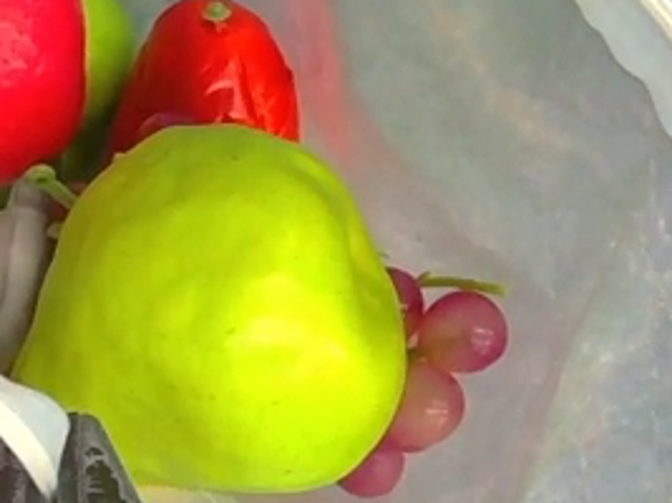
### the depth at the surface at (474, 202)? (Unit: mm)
I'd estimate 226 mm.

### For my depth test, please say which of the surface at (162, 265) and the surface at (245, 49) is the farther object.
The surface at (245, 49), it's more distant.

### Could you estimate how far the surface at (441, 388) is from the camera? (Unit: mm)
233 mm.

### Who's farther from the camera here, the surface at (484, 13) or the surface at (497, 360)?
I think the surface at (497, 360).

